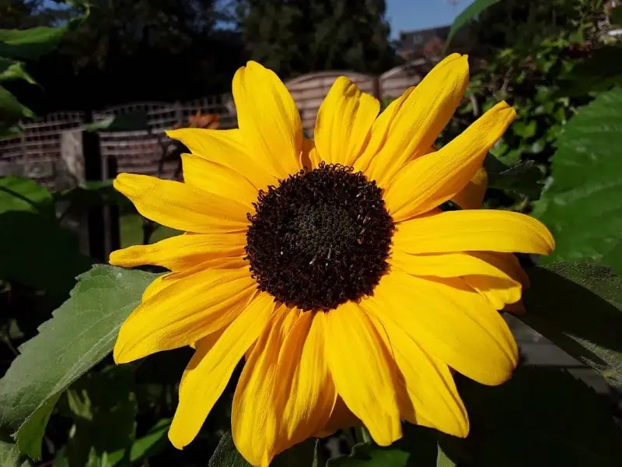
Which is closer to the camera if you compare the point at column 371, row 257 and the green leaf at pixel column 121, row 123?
The point at column 371, row 257
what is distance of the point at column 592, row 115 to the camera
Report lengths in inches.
33.2 inches
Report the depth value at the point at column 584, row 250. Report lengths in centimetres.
77.4 centimetres
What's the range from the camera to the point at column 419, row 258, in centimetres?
68.5 centimetres
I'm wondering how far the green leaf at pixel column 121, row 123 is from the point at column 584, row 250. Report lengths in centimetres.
68.4 centimetres
